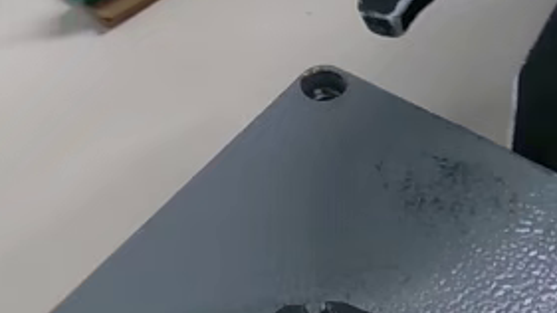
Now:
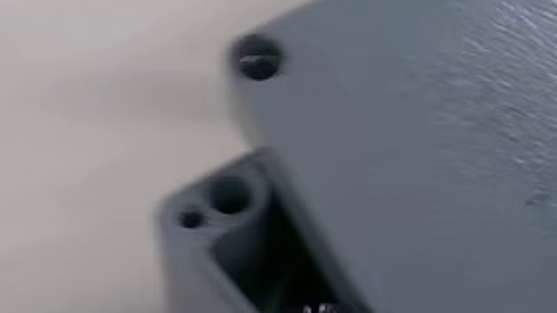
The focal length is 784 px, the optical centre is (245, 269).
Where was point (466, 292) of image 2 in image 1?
out of view
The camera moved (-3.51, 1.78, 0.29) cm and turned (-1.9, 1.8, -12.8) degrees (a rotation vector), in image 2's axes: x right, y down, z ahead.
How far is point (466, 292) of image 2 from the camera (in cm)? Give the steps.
Same point in image 1: out of view, so can't triangulate
Estimated depth ≈ 9.7 cm
